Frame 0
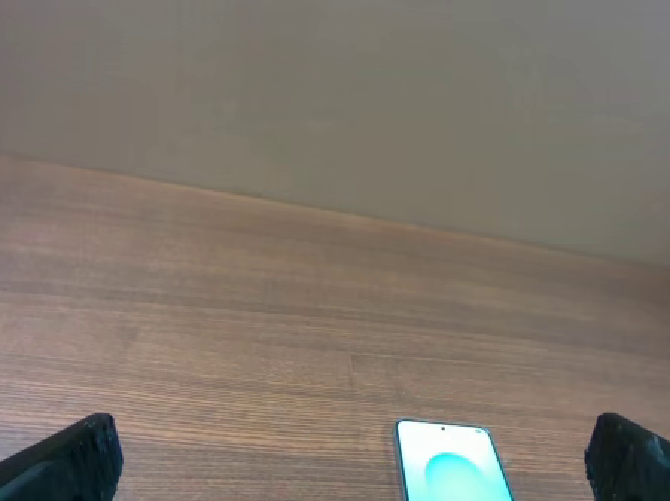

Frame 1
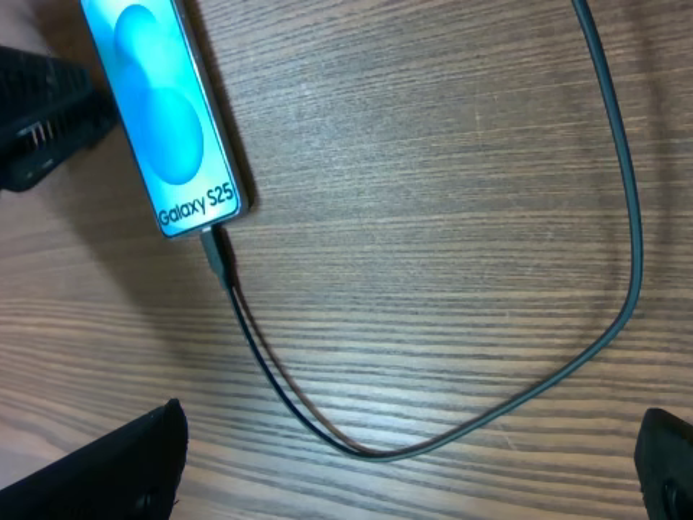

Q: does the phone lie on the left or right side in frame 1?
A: left
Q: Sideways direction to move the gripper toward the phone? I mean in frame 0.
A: right
